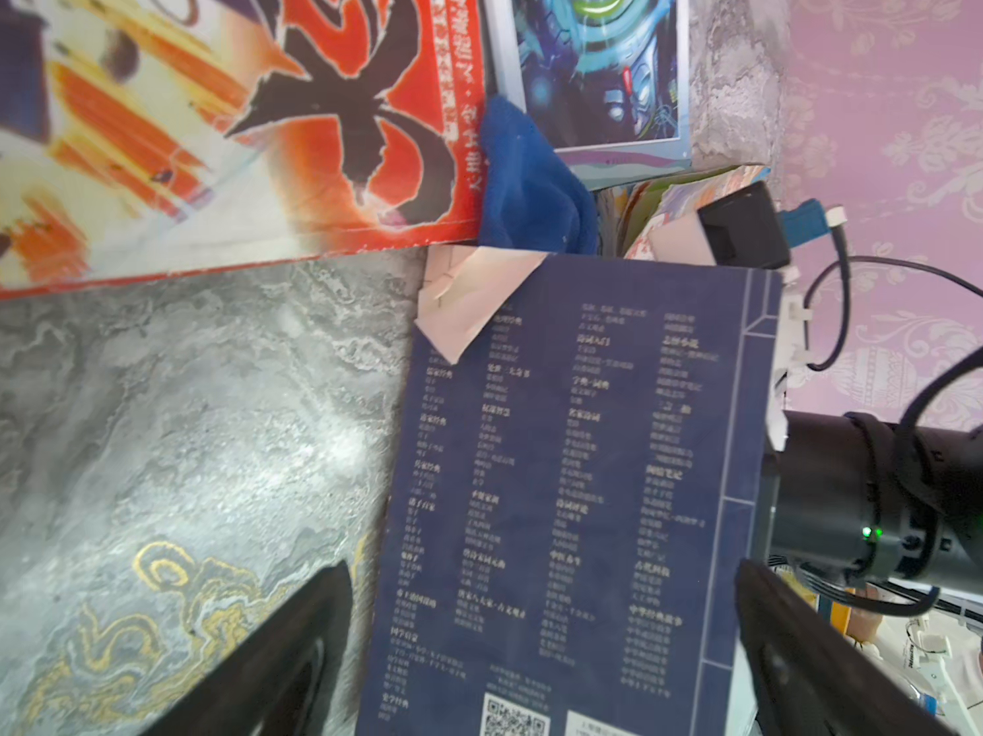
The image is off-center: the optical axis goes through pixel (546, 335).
Q1. If the gripper's fingertips are the origin and the axes are the camera's (x right, y down, z forward), what are the book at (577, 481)'s coordinates in mm?
A1. (11, -3, 58)

